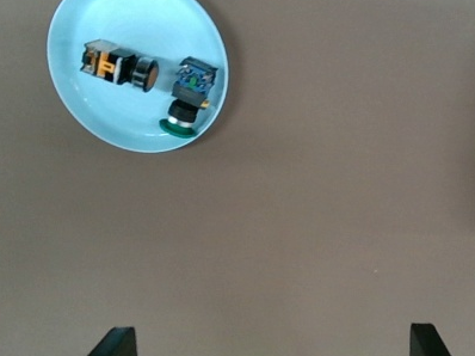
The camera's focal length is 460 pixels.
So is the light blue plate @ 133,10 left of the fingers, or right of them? Going by the photo, left.
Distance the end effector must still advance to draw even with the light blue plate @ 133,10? Looks like 12.4 inches.
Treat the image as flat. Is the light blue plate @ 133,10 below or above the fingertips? In the image, the light blue plate @ 133,10 is above the fingertips.
